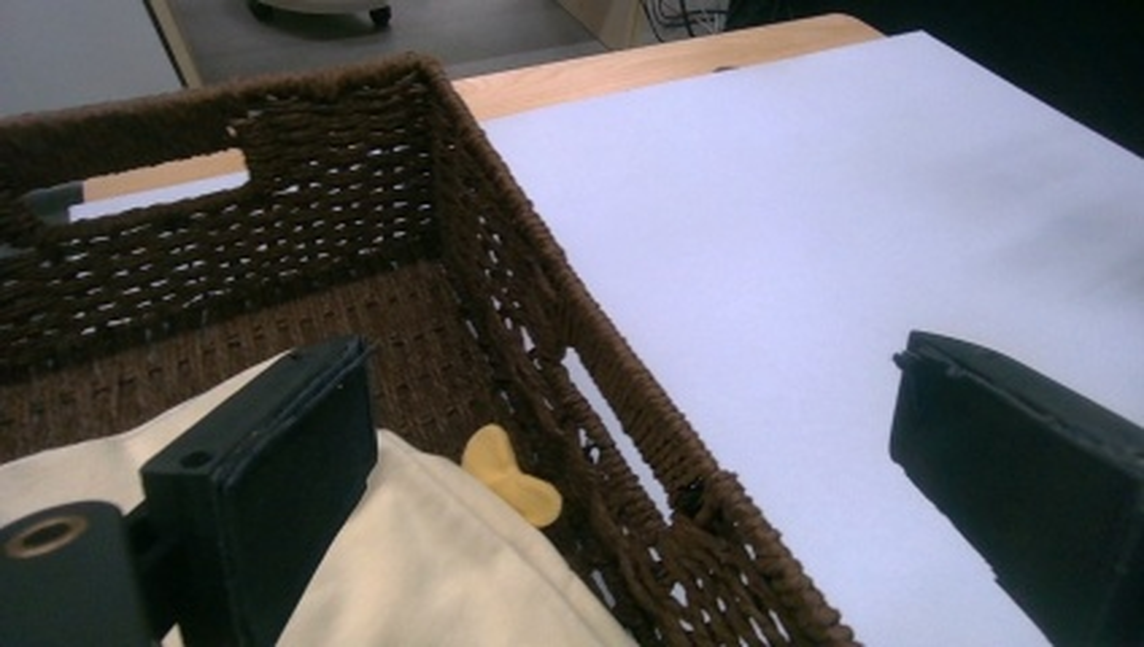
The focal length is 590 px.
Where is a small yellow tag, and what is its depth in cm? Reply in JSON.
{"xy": [527, 491], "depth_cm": 22.6}
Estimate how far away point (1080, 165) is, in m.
0.507
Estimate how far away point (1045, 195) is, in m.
0.473
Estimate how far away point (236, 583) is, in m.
0.060
